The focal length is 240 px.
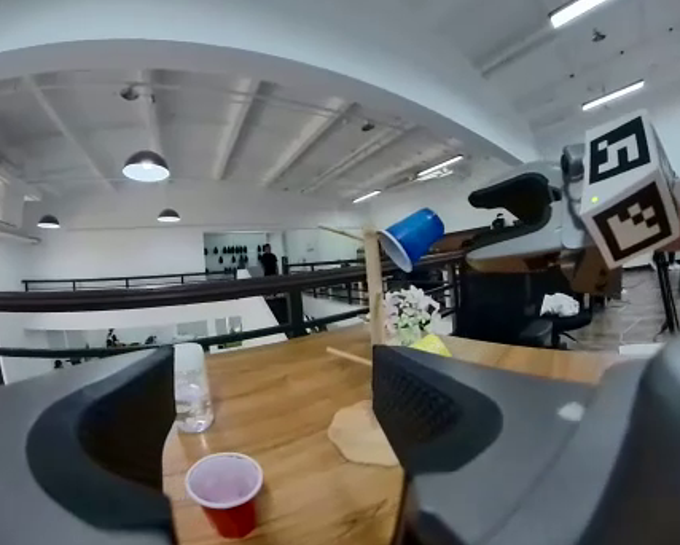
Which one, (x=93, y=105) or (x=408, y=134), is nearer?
(x=93, y=105)

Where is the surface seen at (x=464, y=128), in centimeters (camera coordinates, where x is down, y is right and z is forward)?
(-132.1, 127.6, 204.7)

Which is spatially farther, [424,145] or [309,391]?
[424,145]

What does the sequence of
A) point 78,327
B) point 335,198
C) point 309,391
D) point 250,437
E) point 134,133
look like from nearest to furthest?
point 250,437 → point 309,391 → point 134,133 → point 78,327 → point 335,198

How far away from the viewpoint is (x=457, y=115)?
6.481 feet

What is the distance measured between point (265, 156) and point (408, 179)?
3647 millimetres

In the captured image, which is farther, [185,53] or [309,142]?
[309,142]

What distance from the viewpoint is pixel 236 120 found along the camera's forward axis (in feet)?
10.58

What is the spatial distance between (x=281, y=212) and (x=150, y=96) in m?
5.23

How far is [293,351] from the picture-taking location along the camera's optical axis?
743mm

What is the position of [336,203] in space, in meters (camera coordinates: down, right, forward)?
(-2.119, -0.050, 7.229)

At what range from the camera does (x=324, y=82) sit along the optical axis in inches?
47.12

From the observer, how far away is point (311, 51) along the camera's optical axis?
1.05m

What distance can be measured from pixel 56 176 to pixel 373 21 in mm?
6387

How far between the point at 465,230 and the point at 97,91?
7831mm

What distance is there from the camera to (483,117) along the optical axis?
2.41 metres

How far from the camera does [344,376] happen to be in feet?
1.87

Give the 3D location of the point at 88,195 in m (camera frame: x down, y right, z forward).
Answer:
(-1.761, -6.203, 3.672)

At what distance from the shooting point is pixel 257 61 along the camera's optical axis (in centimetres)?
90.9

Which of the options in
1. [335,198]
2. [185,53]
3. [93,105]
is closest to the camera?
[185,53]

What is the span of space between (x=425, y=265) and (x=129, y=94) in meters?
3.01

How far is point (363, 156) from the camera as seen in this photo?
5209mm

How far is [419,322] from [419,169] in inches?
237.49
